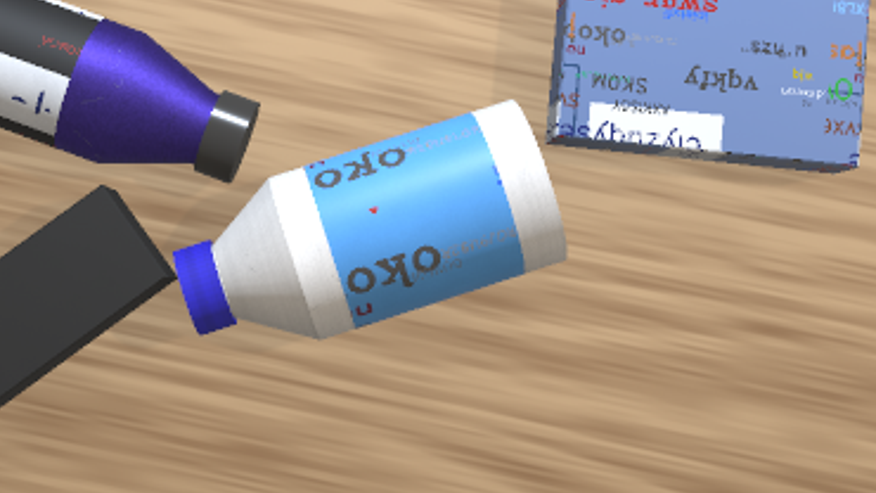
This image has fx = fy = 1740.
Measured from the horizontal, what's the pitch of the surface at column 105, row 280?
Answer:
0 deg
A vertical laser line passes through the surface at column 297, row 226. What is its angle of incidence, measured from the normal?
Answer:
18 deg
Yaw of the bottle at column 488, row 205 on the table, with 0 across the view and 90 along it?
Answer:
18 deg
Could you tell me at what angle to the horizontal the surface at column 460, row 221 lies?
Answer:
12 deg
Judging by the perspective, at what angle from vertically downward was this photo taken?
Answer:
3 deg
